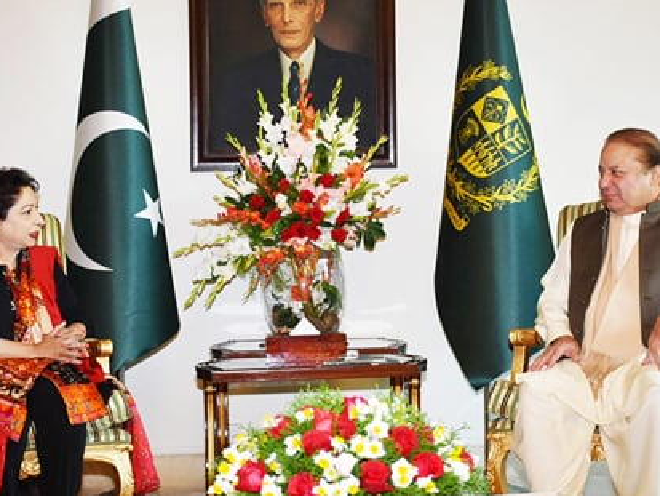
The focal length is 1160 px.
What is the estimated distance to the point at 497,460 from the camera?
399 cm

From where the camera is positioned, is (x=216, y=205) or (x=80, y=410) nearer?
(x=80, y=410)

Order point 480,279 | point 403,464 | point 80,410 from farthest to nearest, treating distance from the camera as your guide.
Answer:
point 480,279 → point 80,410 → point 403,464

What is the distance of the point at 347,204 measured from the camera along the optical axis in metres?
4.02

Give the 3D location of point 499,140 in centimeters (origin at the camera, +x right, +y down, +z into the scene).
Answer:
(68, -44, 471)

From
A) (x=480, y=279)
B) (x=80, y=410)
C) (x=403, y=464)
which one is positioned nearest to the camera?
(x=403, y=464)

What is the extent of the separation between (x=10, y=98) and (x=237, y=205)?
1.45m

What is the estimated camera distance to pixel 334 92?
14.9 ft

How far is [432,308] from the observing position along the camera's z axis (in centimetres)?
510

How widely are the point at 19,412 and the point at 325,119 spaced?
5.06 ft

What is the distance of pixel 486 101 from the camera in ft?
15.5

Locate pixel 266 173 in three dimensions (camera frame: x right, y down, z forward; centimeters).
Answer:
(-22, -26, 401)

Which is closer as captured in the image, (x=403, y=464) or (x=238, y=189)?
(x=403, y=464)

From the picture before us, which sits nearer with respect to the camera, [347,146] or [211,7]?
[347,146]

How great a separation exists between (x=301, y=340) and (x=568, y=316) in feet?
3.21

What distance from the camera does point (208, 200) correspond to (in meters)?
5.00

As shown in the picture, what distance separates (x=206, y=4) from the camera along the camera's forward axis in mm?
4956

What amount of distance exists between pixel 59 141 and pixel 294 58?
1.07 m

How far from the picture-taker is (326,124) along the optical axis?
399 cm

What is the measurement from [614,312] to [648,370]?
384 mm

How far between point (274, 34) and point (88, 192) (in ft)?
3.53

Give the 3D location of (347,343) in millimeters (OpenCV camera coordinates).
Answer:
(66, 359, 4403)

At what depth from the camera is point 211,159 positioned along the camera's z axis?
16.3 feet
